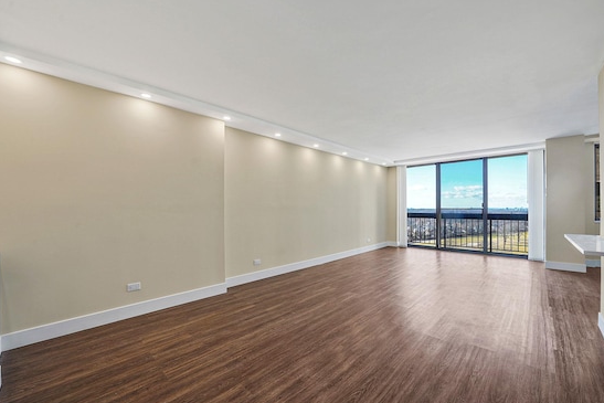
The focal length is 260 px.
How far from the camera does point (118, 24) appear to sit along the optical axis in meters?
2.16

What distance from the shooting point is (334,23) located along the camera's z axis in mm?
2051

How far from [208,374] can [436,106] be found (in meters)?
4.07

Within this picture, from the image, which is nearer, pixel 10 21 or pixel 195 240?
pixel 10 21

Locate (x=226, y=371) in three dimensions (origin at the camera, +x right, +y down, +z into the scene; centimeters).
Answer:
(-59, 136, 206)

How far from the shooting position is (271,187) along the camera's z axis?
505 centimetres

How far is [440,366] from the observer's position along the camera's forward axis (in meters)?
2.01

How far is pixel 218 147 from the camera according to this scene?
4.08m

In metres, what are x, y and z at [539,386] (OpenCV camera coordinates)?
(1.70, 1.33, 1.71)

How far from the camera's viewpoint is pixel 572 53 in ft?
7.69

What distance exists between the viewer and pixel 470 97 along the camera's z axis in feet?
10.8

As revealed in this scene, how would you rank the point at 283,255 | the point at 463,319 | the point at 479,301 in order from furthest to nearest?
the point at 283,255 > the point at 479,301 > the point at 463,319

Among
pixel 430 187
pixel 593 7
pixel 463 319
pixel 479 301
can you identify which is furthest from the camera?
pixel 430 187

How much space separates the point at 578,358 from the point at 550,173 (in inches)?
178

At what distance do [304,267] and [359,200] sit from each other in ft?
9.09

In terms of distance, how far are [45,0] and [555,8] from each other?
3.55m

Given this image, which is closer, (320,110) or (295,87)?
(295,87)

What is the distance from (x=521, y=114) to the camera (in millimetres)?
3837

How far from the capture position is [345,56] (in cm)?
248

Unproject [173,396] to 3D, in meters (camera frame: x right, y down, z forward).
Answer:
(-0.88, 1.36, 1.80)

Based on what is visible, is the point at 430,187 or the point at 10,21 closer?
the point at 10,21

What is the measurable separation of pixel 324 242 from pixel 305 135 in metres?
2.54

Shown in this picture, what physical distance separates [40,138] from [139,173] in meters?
0.88
